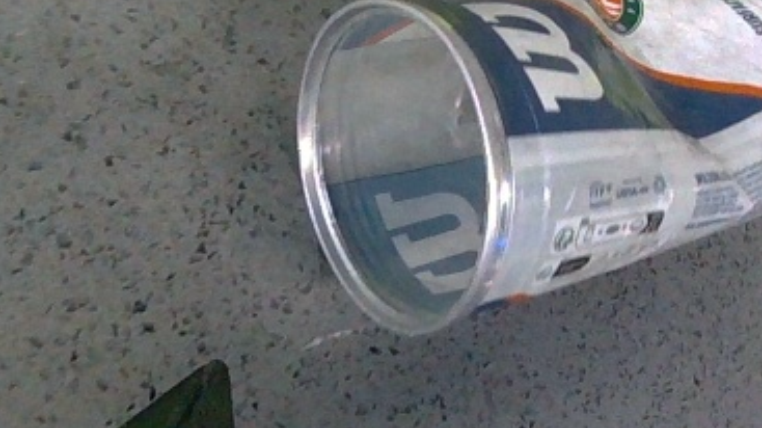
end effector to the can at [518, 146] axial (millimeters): 70
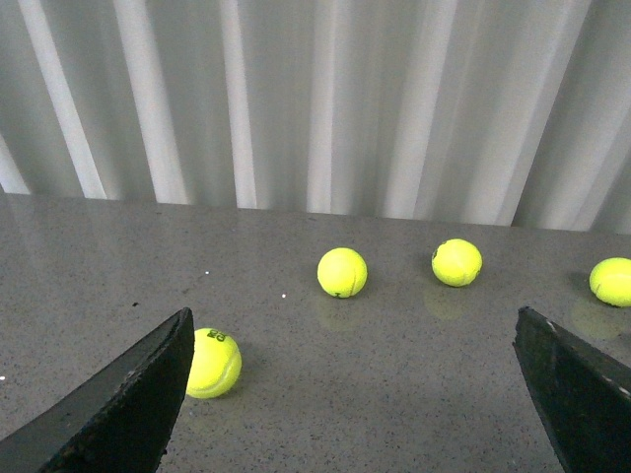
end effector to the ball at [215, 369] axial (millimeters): 179
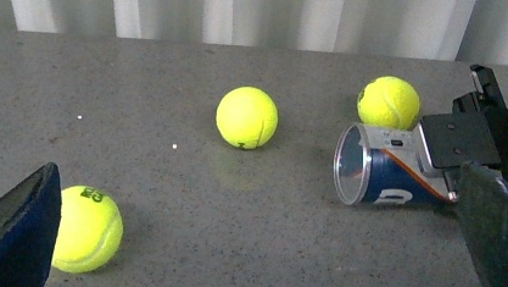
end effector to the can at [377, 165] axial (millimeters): 231
